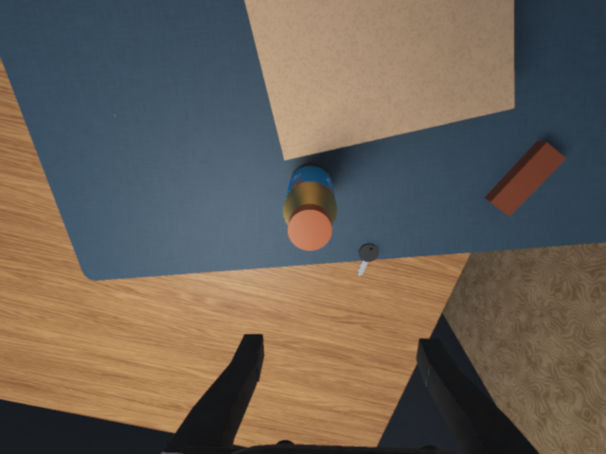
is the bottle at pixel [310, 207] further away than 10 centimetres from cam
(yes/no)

Yes

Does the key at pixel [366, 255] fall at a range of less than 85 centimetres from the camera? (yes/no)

Yes

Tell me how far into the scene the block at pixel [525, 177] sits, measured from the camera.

32.7 centimetres

